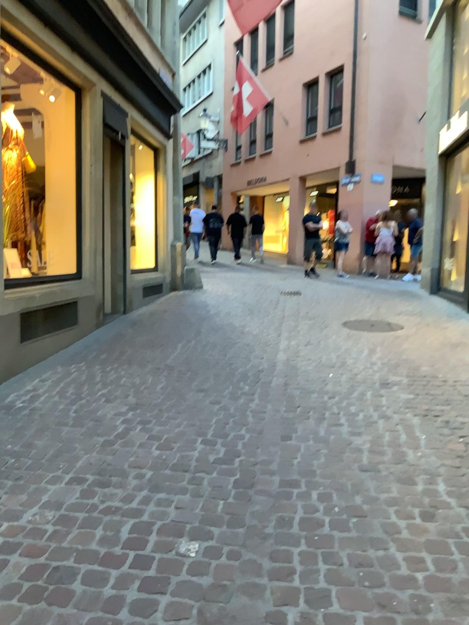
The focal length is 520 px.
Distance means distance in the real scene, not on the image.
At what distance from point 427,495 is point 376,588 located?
0.69m

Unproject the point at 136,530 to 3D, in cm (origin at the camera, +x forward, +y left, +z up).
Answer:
(206, 38, -89)

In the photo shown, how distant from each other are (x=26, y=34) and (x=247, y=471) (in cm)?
362

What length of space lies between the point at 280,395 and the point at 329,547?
1.72 m

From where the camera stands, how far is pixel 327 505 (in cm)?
225

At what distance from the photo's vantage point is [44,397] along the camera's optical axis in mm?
3494

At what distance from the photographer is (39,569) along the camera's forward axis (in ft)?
5.99

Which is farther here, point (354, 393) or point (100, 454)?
point (354, 393)

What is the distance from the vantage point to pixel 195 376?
408cm

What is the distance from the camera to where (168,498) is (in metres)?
2.30

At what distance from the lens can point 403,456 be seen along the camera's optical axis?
2.70 metres

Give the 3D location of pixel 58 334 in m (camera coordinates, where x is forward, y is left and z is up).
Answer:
(4.75, 1.59, -0.26)

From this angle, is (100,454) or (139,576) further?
(100,454)

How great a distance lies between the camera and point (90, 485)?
2383 millimetres

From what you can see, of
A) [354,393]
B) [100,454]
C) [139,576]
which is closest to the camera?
[139,576]

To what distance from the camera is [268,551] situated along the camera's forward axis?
6.38ft

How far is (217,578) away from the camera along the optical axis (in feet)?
5.94

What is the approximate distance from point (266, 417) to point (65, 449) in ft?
3.97

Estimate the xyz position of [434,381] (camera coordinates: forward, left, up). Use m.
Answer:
(3.92, -1.52, -0.57)

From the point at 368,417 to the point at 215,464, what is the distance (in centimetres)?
112

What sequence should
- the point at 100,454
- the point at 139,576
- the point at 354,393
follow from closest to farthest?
1. the point at 139,576
2. the point at 100,454
3. the point at 354,393

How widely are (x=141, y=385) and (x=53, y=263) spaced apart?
176cm
